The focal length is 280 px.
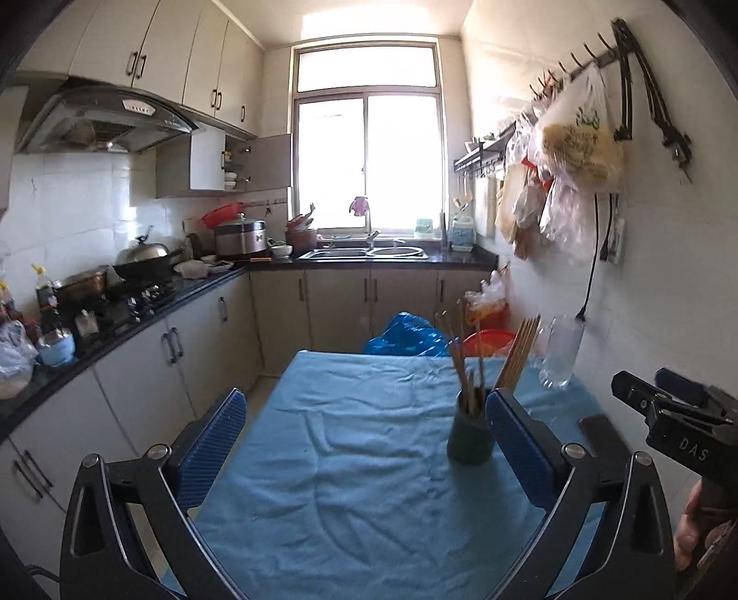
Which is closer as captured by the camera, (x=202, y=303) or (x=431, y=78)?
(x=202, y=303)

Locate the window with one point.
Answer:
(366, 157)

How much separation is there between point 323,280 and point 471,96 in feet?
5.64

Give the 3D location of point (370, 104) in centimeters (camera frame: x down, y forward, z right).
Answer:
(-158.1, 179.9, 2.9)

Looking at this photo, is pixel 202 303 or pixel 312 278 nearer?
pixel 202 303

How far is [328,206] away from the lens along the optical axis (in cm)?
208.9

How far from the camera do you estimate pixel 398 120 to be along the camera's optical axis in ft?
6.00

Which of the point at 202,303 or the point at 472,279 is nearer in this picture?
the point at 202,303

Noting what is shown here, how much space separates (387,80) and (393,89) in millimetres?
108

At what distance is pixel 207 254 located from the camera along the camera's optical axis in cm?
175.2

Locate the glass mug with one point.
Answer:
[560,353]

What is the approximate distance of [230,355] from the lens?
1.41 meters

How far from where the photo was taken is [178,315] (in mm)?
986

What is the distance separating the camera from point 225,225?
4.977 feet

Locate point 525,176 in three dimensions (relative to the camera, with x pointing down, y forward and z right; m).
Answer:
(-0.515, 0.903, 0.622)

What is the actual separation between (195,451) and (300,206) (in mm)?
2254

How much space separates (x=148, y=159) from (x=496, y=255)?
7.055ft

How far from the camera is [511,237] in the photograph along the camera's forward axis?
3.458 ft

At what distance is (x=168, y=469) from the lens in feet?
0.19
